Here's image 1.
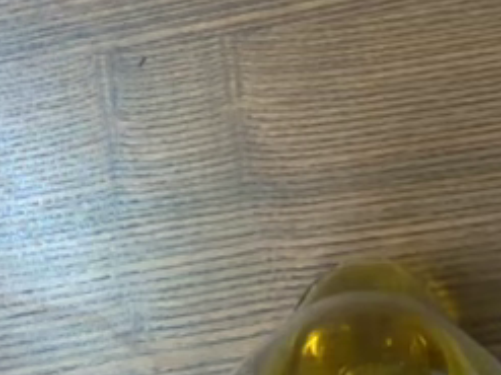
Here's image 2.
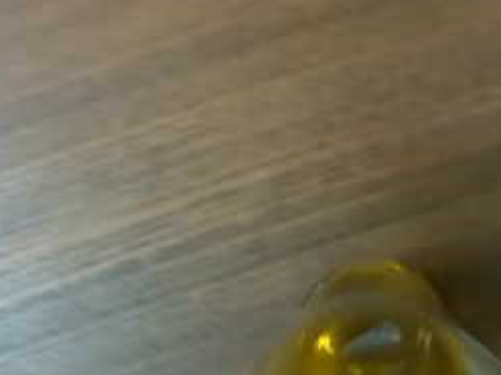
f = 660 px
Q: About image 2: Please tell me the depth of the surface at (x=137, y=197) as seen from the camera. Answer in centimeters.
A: 21.8 centimeters
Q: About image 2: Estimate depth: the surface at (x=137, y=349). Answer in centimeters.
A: 21.2 centimeters
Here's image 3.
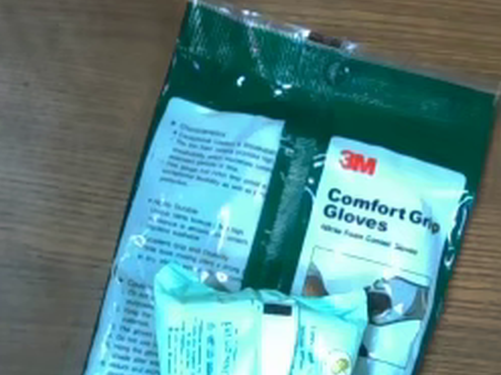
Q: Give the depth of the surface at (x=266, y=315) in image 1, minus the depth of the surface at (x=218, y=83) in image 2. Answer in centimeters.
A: -2.9 centimeters
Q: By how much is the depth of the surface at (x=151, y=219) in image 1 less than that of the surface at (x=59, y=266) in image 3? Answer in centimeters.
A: 9.1 centimeters
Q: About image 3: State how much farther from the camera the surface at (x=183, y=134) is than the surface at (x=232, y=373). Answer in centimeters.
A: 4.7 centimeters
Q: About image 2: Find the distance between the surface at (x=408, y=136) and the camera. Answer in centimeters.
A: 20.7 centimeters
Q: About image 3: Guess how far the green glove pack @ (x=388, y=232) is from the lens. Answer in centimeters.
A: 26.3 centimeters
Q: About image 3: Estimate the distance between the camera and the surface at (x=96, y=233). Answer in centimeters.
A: 29.1 centimeters
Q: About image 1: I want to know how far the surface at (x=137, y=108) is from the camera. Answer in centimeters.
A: 20.1 centimeters
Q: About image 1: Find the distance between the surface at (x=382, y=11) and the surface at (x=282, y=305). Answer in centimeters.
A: 8.9 centimeters
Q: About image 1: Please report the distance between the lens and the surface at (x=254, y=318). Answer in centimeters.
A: 19.1 centimeters
